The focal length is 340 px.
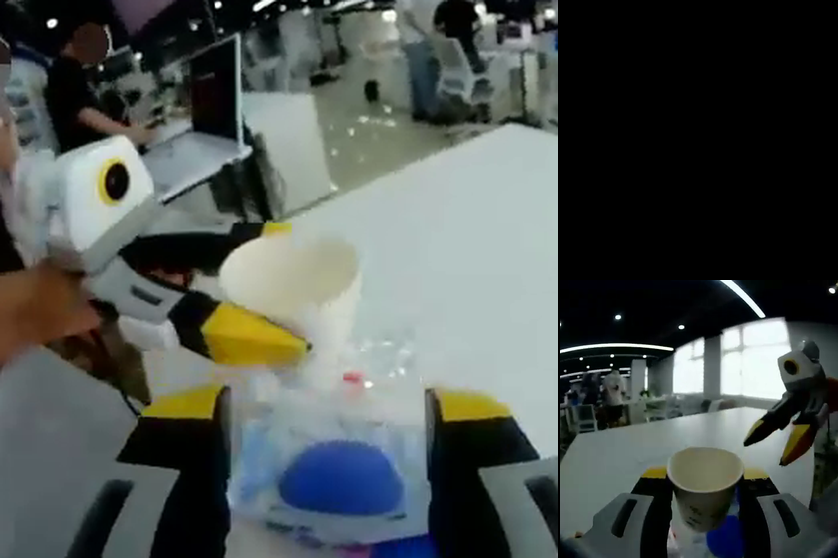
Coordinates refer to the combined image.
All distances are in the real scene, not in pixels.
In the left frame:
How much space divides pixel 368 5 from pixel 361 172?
3.333 m

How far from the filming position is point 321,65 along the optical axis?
453.0 cm

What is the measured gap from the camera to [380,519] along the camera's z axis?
0.733 ft

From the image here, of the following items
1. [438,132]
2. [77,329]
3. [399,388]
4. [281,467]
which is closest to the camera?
[77,329]

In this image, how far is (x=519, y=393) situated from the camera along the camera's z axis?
27.6 centimetres

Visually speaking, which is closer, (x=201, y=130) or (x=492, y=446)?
(x=492, y=446)

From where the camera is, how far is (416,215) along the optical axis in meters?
0.579

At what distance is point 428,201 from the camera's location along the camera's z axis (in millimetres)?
608

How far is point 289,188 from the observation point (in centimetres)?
210.1

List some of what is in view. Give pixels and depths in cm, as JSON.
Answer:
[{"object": "cup", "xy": [293, 284], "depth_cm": 17.1}]

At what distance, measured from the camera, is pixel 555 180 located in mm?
539

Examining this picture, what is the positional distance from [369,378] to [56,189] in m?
0.320

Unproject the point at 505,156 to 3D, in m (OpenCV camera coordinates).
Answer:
(0.568, -0.302, 0.679)

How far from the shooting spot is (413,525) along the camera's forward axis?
205 millimetres

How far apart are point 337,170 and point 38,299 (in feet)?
9.136

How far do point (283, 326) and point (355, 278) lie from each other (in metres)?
0.042

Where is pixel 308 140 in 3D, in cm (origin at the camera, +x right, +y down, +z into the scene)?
(17.1, -85.7, 198.0)

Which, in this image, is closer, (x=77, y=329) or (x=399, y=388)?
(x=77, y=329)
